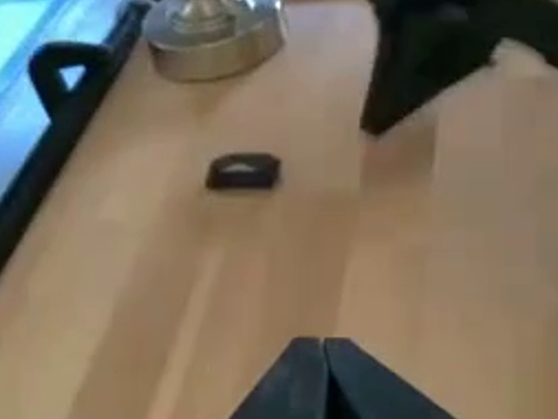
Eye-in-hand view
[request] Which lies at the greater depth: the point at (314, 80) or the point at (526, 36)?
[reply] Ranking the point at (314, 80) and the point at (526, 36) by depth, the farther comes out as the point at (314, 80).
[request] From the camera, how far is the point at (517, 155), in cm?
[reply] The distance between the lens and the point at (517, 155) is 47.3 centimetres.
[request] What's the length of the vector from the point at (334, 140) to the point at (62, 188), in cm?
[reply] The point at (334, 140) and the point at (62, 188) sit about 21.1 centimetres from each other.
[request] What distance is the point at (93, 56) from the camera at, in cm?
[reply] The point at (93, 56) has a depth from the camera of 64.9 centimetres.
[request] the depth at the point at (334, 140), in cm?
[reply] From where the picture was taken, the point at (334, 140) is about 52.5 centimetres away.
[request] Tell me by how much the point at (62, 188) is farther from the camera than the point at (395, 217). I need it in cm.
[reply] The depth of the point at (62, 188) exceeds that of the point at (395, 217) by 9.5 centimetres.
